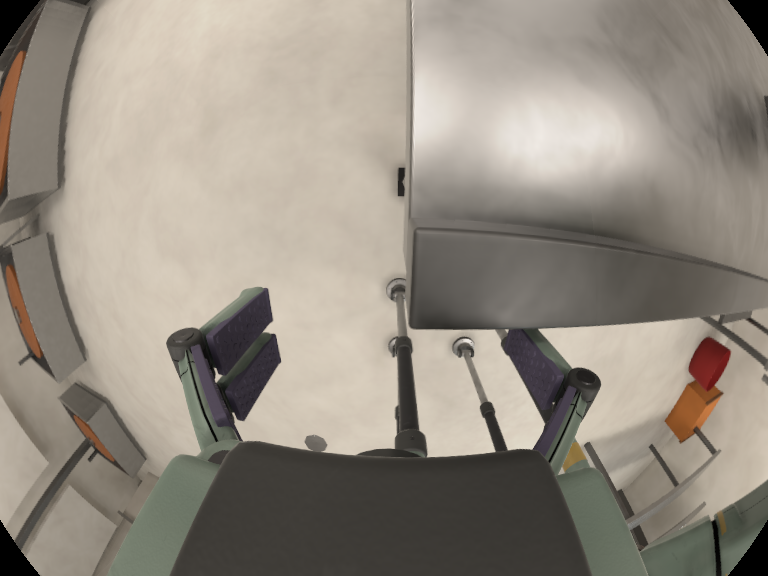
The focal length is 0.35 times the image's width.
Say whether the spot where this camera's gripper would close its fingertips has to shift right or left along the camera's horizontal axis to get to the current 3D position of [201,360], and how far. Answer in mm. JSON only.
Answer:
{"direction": "left", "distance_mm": 59}

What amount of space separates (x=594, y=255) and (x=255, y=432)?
185.0 centimetres

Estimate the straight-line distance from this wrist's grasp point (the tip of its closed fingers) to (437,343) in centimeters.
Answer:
102.7

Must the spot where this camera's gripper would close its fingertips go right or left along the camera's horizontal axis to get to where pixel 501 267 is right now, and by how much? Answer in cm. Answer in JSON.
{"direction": "right", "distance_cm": 3.4}

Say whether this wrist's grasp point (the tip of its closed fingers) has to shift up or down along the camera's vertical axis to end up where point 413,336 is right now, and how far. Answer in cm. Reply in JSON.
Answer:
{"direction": "down", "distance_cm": 17.9}

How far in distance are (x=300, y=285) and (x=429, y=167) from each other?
3.285 ft

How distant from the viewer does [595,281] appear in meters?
0.08

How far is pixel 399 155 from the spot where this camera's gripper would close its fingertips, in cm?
86.6

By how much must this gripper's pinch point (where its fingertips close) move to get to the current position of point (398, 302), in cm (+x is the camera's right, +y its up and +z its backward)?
(4.4, -2.6, -76.0)

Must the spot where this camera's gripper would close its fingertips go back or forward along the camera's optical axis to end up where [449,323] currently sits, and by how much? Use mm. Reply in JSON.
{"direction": "back", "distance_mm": 42}

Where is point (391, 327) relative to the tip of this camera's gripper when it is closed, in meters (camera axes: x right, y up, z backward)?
(0.027, -0.138, -0.959)

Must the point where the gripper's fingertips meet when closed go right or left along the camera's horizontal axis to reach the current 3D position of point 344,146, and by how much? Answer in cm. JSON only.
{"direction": "left", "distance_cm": 14.1}

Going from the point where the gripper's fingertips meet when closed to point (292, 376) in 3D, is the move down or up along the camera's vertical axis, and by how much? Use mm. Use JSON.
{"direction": "down", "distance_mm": 406}

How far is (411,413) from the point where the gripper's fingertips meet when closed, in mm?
371

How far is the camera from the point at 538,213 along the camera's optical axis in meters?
0.10

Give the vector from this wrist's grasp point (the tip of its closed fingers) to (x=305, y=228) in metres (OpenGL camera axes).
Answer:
(-0.293, 0.242, -0.823)

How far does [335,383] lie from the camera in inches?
47.66

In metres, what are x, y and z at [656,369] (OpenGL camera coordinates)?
(1.996, -0.597, -1.190)

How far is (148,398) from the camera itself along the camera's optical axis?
4.685 ft

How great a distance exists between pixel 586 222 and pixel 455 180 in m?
0.07
